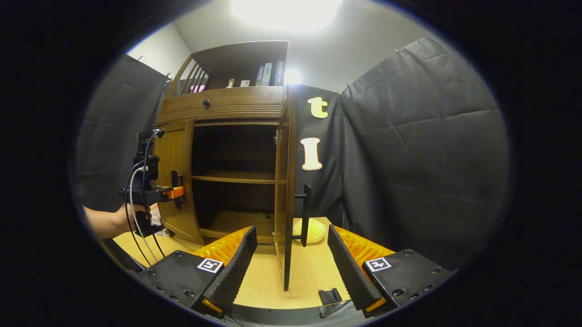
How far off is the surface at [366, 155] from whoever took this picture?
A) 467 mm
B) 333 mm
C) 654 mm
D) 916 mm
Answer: D)
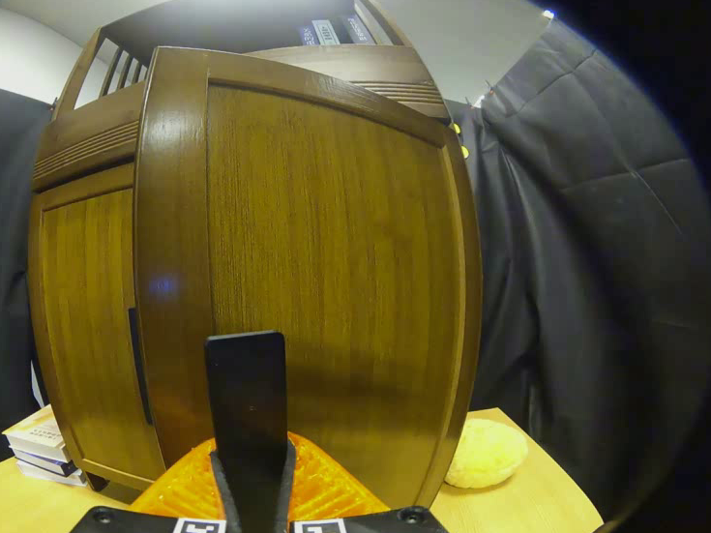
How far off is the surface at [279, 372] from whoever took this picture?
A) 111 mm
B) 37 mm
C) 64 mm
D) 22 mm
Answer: A)
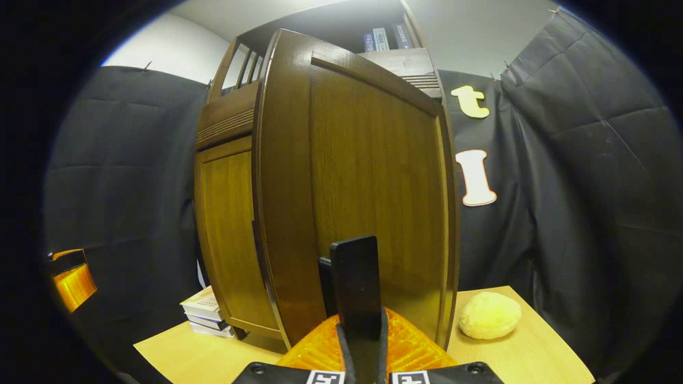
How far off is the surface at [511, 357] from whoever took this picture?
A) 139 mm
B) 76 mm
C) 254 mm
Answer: C)
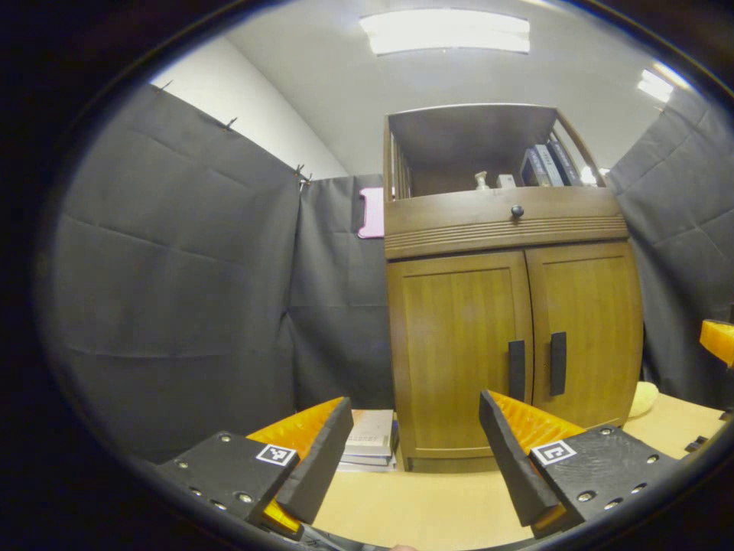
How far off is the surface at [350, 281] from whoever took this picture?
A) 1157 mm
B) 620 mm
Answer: A)
